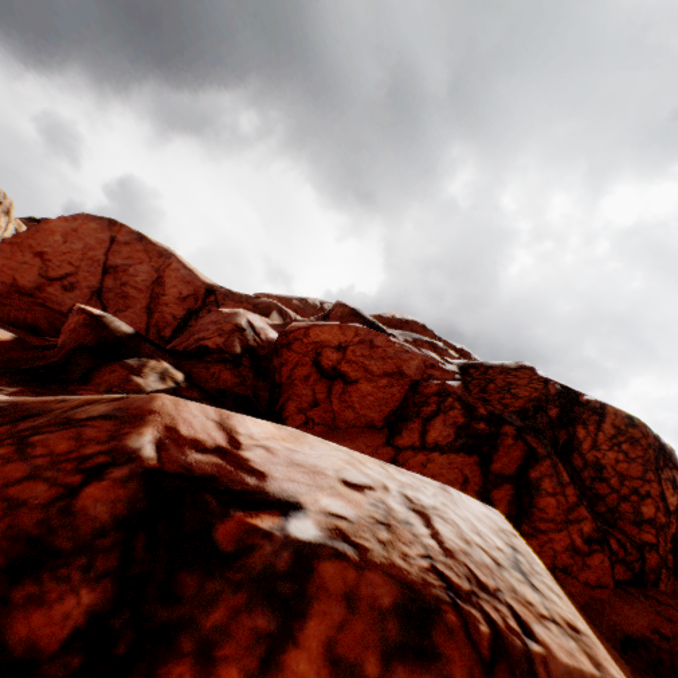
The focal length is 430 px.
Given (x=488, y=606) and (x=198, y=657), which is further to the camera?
(x=488, y=606)

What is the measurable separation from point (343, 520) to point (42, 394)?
1066 cm

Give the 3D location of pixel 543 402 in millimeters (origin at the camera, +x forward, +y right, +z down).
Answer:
(15290, 7111, 2268)

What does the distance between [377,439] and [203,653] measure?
34.5 feet

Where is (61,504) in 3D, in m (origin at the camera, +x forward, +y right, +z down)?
(3.54, -2.42, 1.45)

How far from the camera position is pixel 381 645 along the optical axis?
3.44m

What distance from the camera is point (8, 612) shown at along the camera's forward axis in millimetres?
3036

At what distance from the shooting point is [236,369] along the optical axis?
1676cm

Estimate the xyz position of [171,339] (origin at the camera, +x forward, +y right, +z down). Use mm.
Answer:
(23744, -9455, 71)

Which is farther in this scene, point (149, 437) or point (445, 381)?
point (445, 381)

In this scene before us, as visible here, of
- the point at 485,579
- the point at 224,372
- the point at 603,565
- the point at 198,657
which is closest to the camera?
the point at 198,657

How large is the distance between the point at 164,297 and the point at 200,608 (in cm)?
2401

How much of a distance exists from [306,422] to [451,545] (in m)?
9.50

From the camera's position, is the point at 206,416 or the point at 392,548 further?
the point at 206,416

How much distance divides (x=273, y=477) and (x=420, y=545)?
183 cm

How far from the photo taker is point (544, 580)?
6072mm

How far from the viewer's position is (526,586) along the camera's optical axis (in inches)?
215

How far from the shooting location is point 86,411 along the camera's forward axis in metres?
5.18

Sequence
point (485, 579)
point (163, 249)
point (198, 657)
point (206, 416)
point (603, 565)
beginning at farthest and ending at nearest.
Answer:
point (163, 249) > point (603, 565) > point (206, 416) > point (485, 579) > point (198, 657)

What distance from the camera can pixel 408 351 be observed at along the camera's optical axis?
1601cm

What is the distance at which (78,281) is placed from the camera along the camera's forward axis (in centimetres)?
2569

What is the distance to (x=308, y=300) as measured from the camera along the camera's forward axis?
3760 centimetres

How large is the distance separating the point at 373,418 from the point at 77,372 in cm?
976
